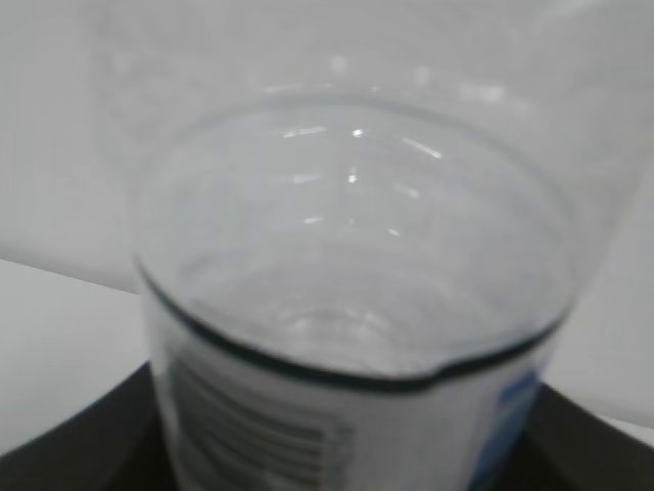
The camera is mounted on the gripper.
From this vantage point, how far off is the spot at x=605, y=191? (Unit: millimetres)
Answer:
339 millimetres
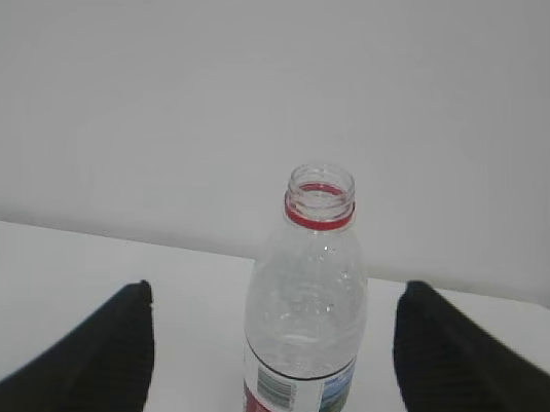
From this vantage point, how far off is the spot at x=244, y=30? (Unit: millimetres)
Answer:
378 millimetres
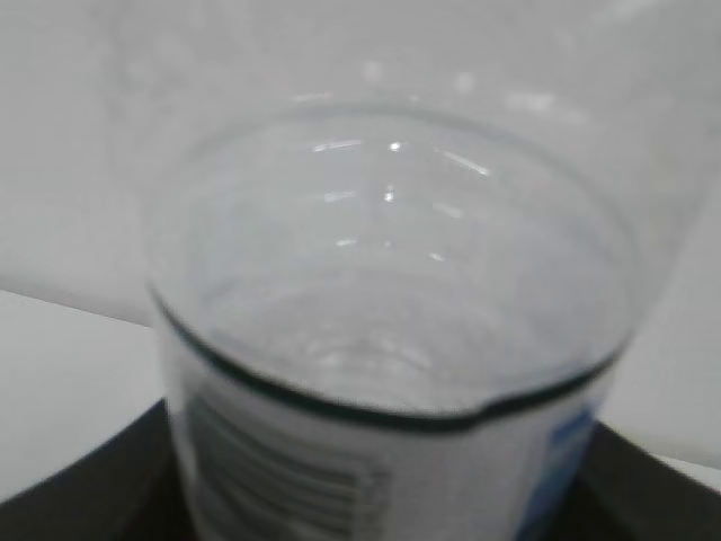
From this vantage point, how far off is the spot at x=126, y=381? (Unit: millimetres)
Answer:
407 millimetres
